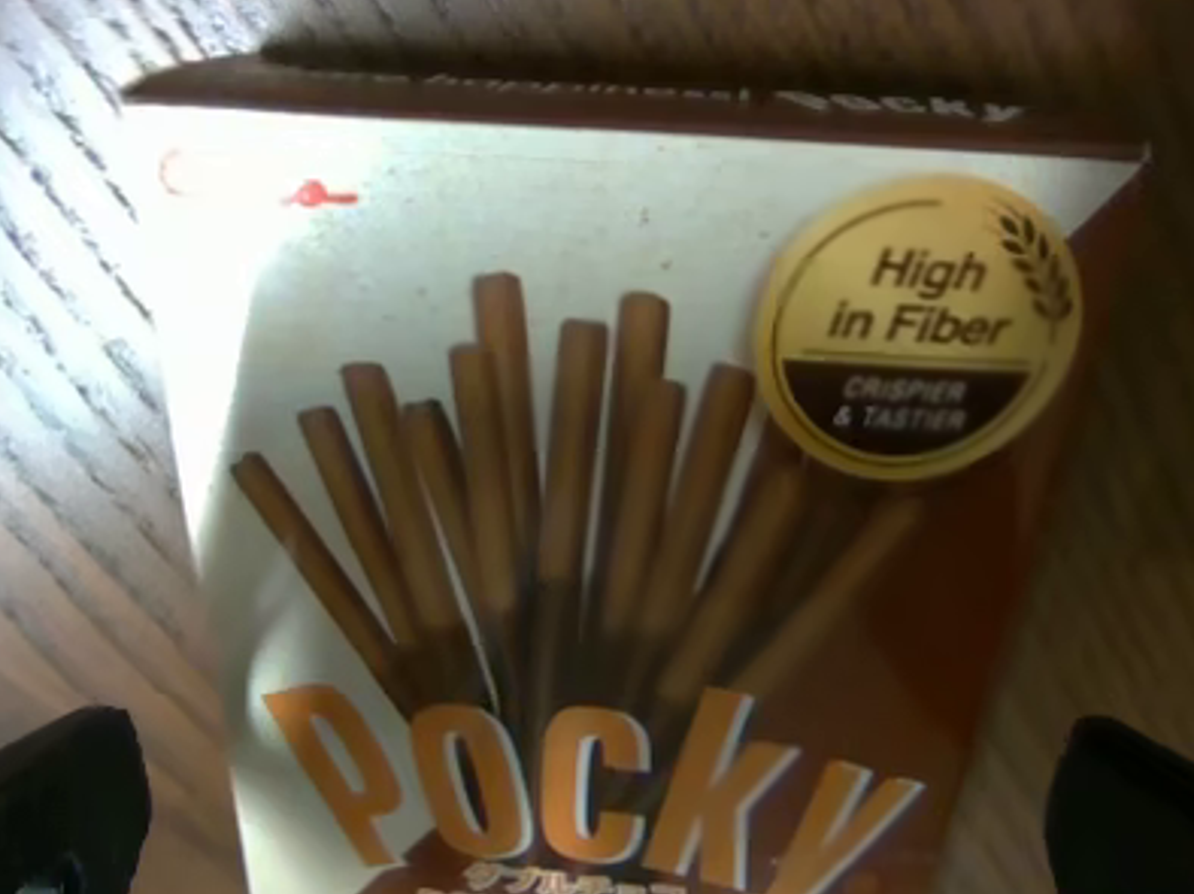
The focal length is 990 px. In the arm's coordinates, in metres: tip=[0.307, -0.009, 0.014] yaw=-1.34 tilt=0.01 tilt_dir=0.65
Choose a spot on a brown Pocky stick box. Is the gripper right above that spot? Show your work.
Brown Pocky stick box: at (625, 350)
Where the gripper would land: (579, 761)
Offset right in the picture ≈ 0.003 m
Offset up in the picture ≈ 0.043 m
Picture right, in the arm's axes = (cos(yaw), sin(yaw)) = (cos(-1.34), sin(-1.34)) = (0.229, -0.973)
Picture up, in the arm's axes = (-sin(yaw), cos(yaw)) = (0.973, 0.229)
Move = offset right × picture right + offset up × picture up = 0.003 × (0.229, -0.973) + 0.043 × (0.973, 0.229) = (0.043, 0.007) m
New position = tip + move = (0.307, -0.009) + (0.043, 0.007) = (0.350, -0.002) m
Distance to move = √(0.043² + 0.007²) = 0.044 m
Lined up (within 0.02 m)? 0.044 ≥ 0.02, so no
